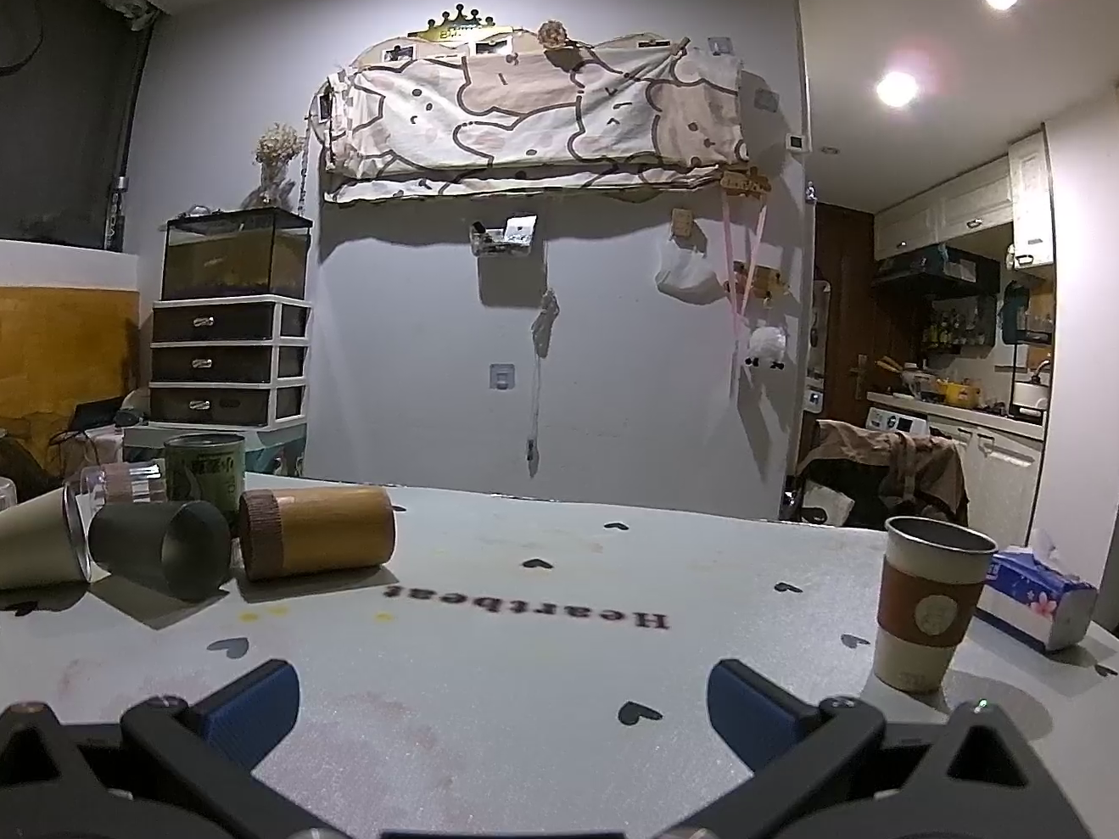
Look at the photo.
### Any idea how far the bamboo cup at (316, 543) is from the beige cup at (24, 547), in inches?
About 9.4 in.

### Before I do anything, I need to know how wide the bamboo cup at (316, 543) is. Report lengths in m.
About 0.069 m.

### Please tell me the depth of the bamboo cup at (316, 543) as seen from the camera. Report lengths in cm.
About 47.3 cm.

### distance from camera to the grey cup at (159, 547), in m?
About 0.383 m.

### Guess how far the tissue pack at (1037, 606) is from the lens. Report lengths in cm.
About 37.8 cm.

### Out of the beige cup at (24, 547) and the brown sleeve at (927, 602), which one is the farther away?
The beige cup.

